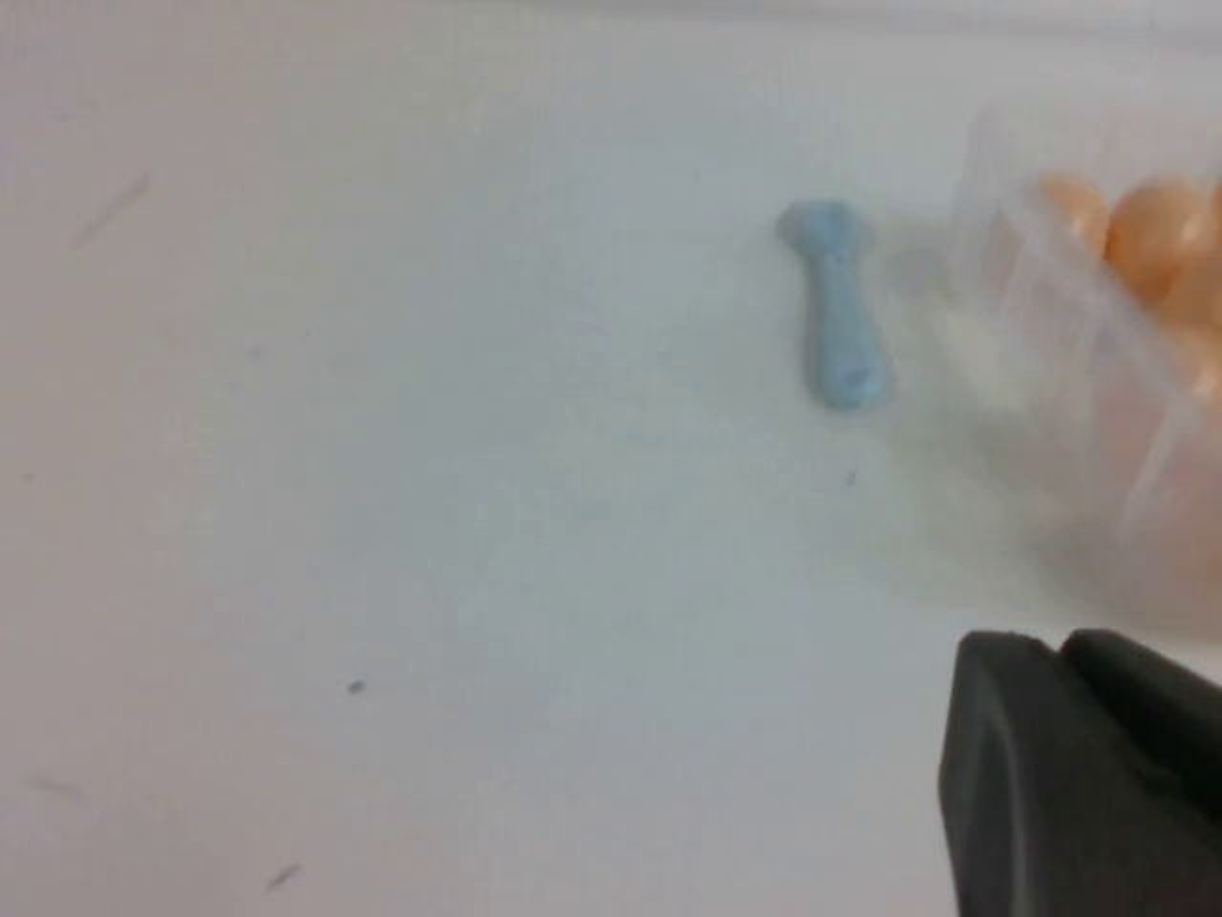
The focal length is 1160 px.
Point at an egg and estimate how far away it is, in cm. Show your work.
Position in the image: (1075, 199)
Edge pixels: (1048, 174), (1106, 232)
Span in the image = sqrt((1106 - 1048)^2 + (232 - 174)^2) = 82 px
Physical span ≈ 3.2 cm
Distance from the camera = focal length * physical span / span in the image = 1160 * 3.2 / 82 = 45.3 cm
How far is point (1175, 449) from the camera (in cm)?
34.6
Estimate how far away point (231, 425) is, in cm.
37.9
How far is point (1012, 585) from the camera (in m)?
0.345
